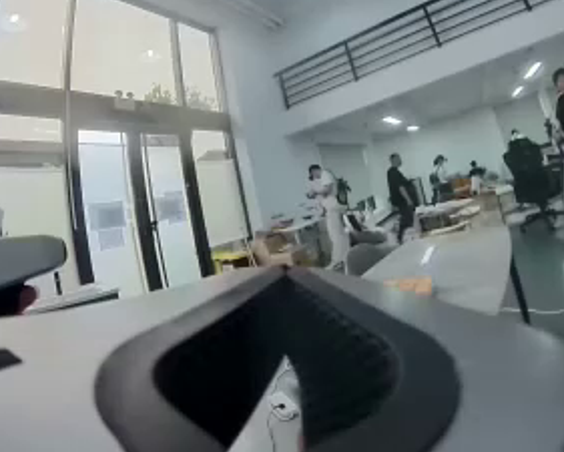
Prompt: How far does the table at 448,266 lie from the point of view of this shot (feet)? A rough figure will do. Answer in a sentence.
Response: Looking through the camera, the table at 448,266 is about 4 feet away.

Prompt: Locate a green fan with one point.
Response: I don't see a green fan.

